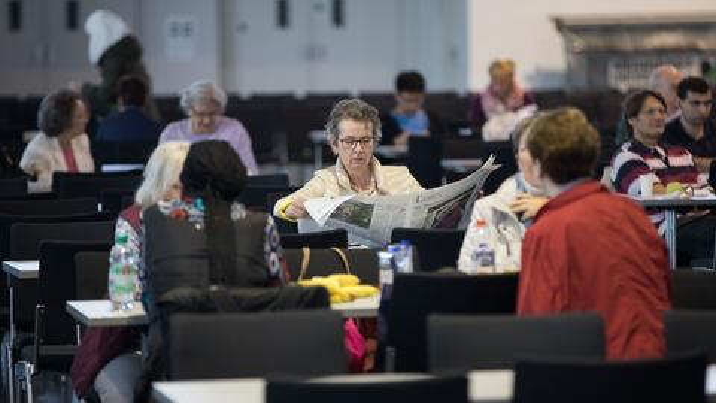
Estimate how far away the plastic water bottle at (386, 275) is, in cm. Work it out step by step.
Endpoints: (385, 250), (387, 299)
Real size ~ 16.2 cm
Apparent size = sqrt((387 - 385)**2 + (299 - 250)**2) = 49 px
Focal length ~ 3510 px
Distance = focal length * real size / apparent size = 3510 * 16.2 / 49 = 1160.4 cm
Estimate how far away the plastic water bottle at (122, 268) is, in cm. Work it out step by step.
Endpoints: (121, 235), (126, 310)
Real size ~ 24.5 cm
Apparent size = sqrt((126 - 121)**2 + (310 - 235)**2) = 75 px
Distance = focal length * real size / apparent size = 3510 * 24.5 / 75 = 1146.6 cm
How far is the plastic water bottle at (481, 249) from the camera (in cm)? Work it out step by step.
Endpoints: (483, 218), (482, 273)
Real size ~ 18.1 cm
Apparent size = sqrt((483 - 482)**2 + (273 - 218)**2) = 55 px
Distance = focal length * real size / apparent size = 3510 * 18.1 / 55 = 1155.1 cm
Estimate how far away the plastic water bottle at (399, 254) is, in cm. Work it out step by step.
Endpoints: (404, 240), (403, 273)
Real size ~ 11.0 cm
Apparent size = sqrt((404 - 403)**2 + (273 - 240)**2) = 33 px
Distance = focal length * real size / apparent size = 3510 * 11.0 / 33 = 1170.0 cm
